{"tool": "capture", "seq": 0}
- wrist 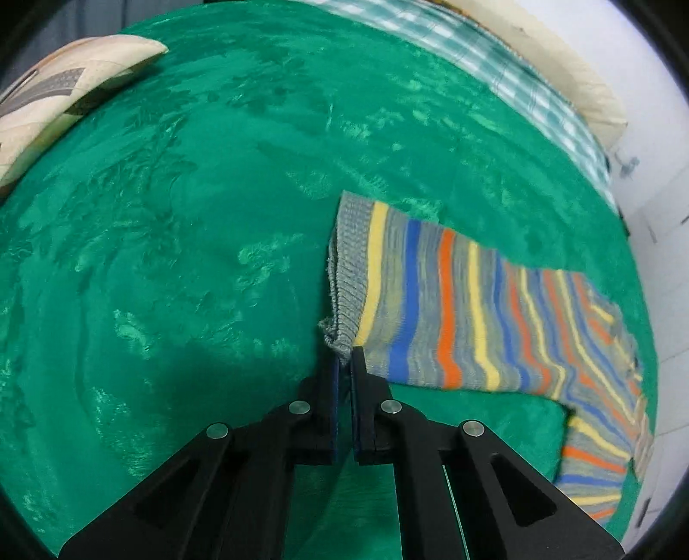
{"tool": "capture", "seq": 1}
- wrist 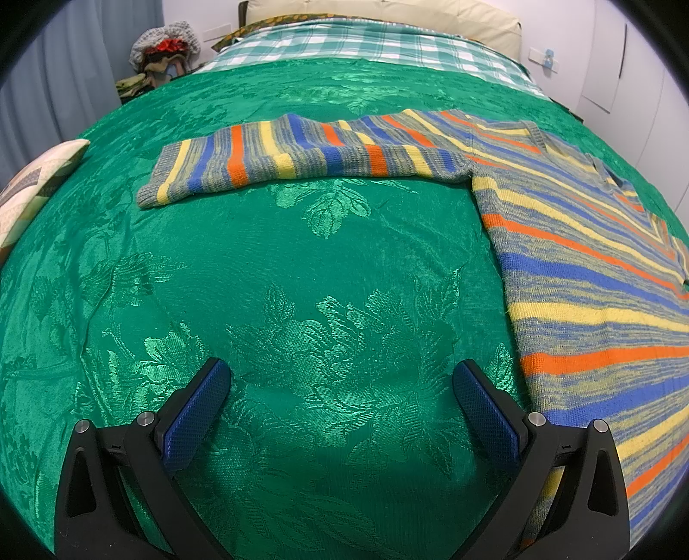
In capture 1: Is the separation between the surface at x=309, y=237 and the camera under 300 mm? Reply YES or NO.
YES.
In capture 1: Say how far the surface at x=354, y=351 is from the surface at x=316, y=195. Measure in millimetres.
94
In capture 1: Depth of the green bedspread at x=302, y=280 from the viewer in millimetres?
113
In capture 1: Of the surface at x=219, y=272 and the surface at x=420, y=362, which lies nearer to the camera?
surface at x=420, y=362
